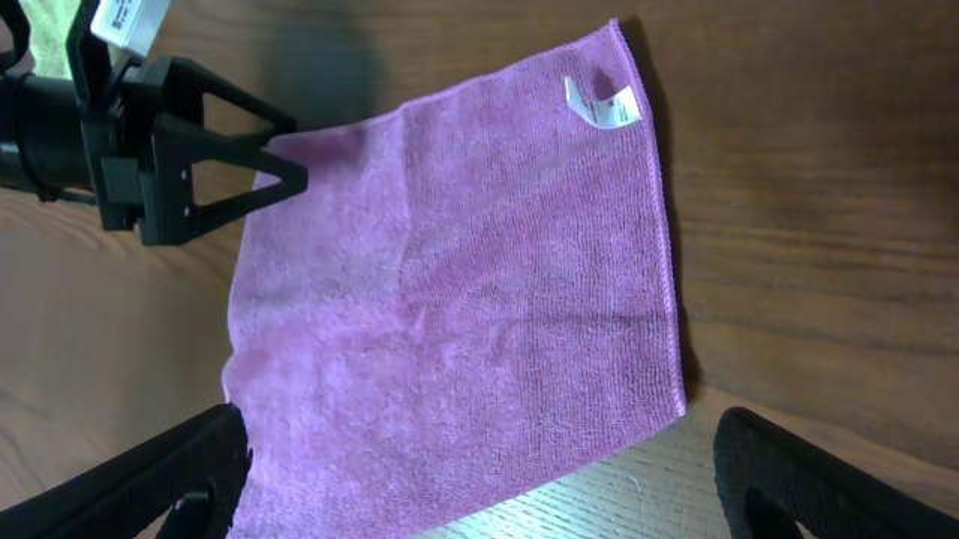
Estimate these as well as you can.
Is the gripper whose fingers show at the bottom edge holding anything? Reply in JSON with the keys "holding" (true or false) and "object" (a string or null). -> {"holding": false, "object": null}
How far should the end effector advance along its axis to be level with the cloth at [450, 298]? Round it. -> 15 centimeters forward.
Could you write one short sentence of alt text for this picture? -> A pink cloth with a white tag lies on a wooden surface among black robot grippers.
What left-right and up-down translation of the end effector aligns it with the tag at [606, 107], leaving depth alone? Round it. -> 6 centimeters to the right and 5 centimeters up should do it.
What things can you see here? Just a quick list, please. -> Pink cloth, white tags, black robot grippers, wooden surface, pale green item
